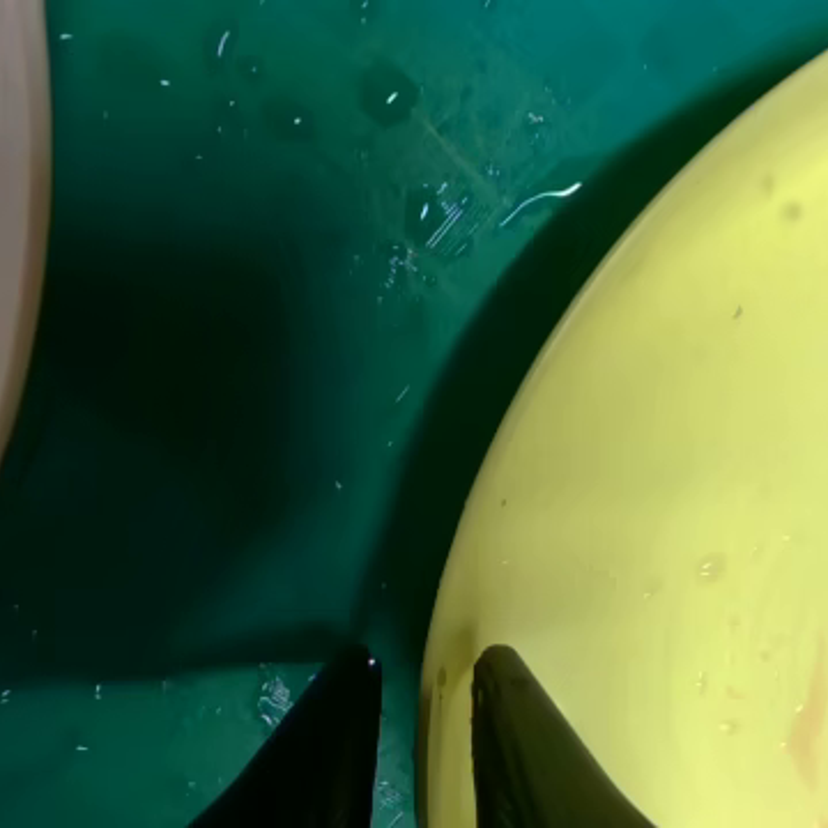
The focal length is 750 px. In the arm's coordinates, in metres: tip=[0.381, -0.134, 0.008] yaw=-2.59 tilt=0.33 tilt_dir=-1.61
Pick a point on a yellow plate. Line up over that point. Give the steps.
Yellow plate: at (803, 560)
Where the gripper would land: (412, 664)
Error right in the picture: about 0.056 m
Error up in the picture: about 0.011 m
Picture right, in the arm's axes = (cos(yaw), sin(yaw)) = (cos(-2.59), sin(-2.59)) = (-0.852, -0.524)
Picture up, in the arm's axes = (-sin(yaw), cos(yaw)) = (0.524, -0.852)
Move = error right * picture right + error up * picture up = 0.056 * (-0.852, -0.524) + 0.011 * (0.524, -0.852) = (-0.042, -0.039) m
Goal = tip + move = (0.381, -0.134) + (-0.042, -0.039) = (0.339, -0.173) m
Length of the move = sqrt((-0.042)^2 + (-0.039)^2) = 0.057 m
Lined up before moving (within 0.02 m)? 0.057 >= 0.02, so no
